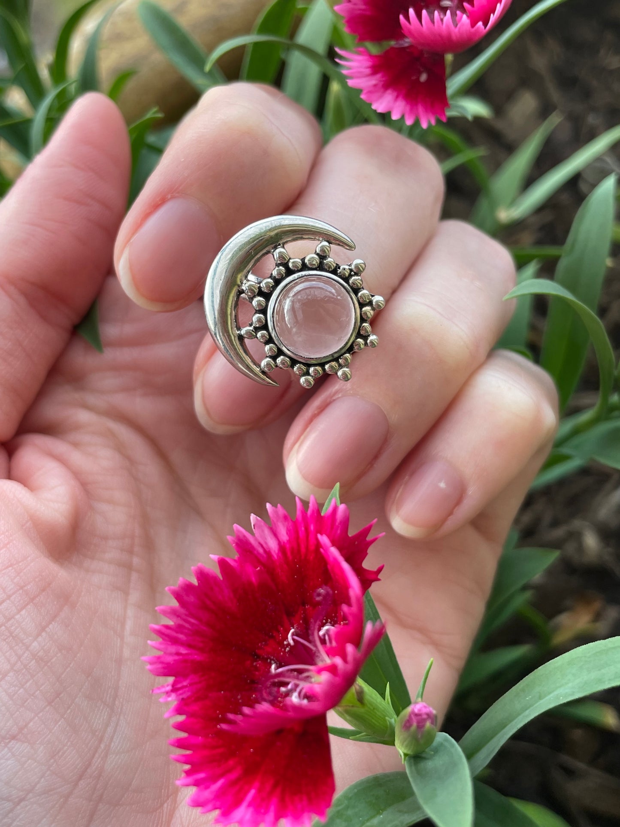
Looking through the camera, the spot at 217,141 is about 157 millimetres away.
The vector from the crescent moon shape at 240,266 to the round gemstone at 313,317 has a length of 13 millimetres.
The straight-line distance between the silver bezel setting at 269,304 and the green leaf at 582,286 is 68 millimetres.
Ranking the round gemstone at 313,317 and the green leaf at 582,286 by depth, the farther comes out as the green leaf.
